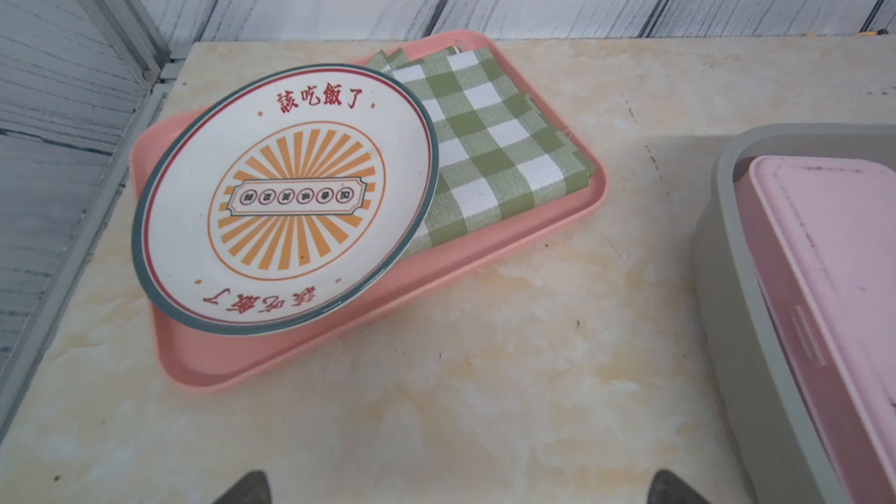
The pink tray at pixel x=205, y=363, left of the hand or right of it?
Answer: Left.
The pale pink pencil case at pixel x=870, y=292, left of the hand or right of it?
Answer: Right.
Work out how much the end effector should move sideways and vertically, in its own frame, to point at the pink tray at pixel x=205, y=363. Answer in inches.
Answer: 5 in left / 2 in down.
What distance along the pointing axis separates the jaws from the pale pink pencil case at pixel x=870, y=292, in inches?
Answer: 4 in.
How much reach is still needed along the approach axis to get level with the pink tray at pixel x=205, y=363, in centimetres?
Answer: 10 cm.
